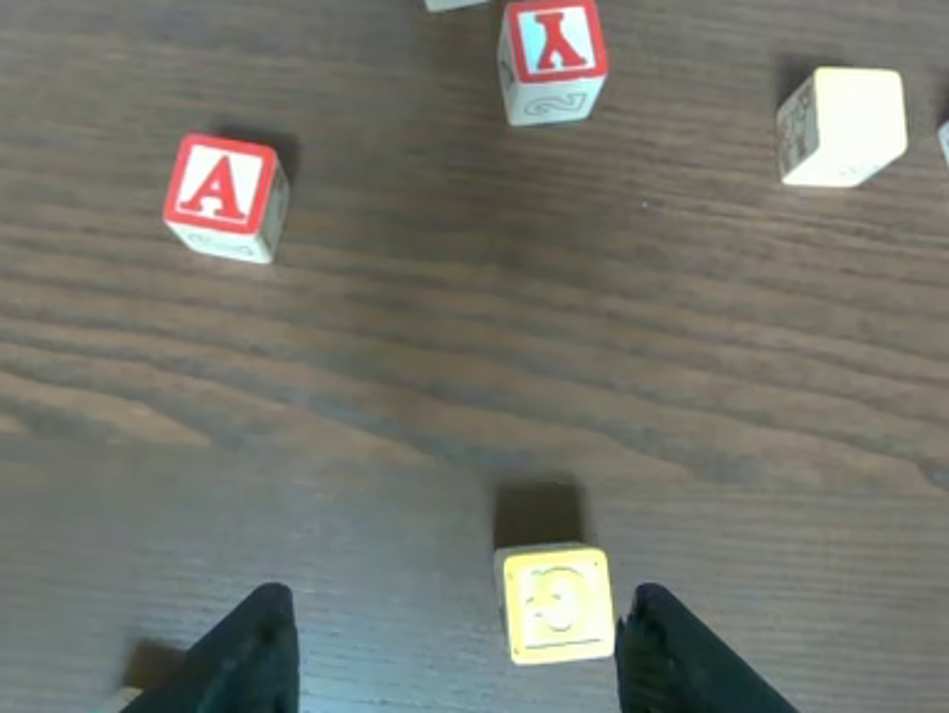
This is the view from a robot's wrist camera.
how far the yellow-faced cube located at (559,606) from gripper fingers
Roughly 0.142 metres.

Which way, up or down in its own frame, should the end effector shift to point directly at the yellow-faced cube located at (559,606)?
Down.

